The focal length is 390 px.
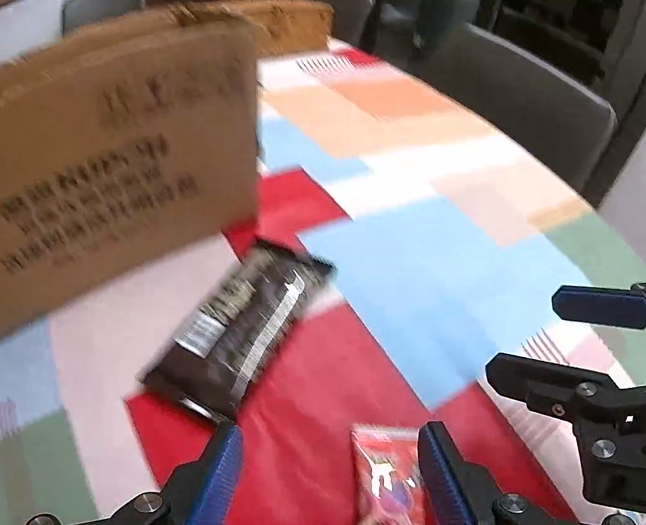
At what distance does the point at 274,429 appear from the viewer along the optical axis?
18.7 cm

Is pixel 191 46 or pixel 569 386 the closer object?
pixel 569 386

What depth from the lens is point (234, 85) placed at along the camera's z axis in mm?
200

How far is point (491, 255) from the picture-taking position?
0.980 ft

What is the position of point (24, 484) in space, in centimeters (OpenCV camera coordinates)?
(-17.1, 11.3, 14.1)

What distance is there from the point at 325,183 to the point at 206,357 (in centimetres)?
19.6

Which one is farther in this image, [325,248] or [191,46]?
[325,248]

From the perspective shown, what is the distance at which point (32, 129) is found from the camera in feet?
0.470

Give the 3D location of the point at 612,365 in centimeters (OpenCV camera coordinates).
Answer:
(23.1, 7.1, 23.6)

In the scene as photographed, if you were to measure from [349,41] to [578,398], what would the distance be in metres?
0.832

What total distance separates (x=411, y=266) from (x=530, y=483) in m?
0.169

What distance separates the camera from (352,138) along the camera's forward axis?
0.403 m

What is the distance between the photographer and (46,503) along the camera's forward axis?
0.450 ft

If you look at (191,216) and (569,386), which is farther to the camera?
(191,216)

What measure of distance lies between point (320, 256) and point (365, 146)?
175mm

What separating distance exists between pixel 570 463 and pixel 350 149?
33.6 cm

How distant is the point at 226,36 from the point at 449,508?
22.0cm

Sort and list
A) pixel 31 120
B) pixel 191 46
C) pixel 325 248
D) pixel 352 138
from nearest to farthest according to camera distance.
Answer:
pixel 31 120
pixel 191 46
pixel 325 248
pixel 352 138

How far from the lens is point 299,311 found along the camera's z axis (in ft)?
0.738

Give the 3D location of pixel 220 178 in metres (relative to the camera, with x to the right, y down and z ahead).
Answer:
(-0.066, -0.056, 0.242)

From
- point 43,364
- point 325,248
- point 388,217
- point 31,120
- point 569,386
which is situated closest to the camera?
point 569,386

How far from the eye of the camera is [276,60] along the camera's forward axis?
0.585 metres

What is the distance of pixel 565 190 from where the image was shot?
15.97 inches
